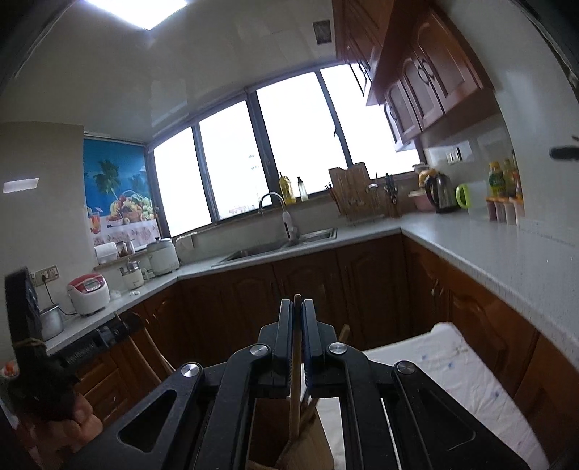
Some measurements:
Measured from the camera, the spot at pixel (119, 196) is 4.8 ft away.
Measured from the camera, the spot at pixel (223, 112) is 5.4 ft away.
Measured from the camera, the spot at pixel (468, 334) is 1.3 ft away.
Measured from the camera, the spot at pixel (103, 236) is 4.1 ft away.
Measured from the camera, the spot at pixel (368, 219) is 4.4 ft away.
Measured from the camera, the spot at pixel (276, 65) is 4.4 ft away.
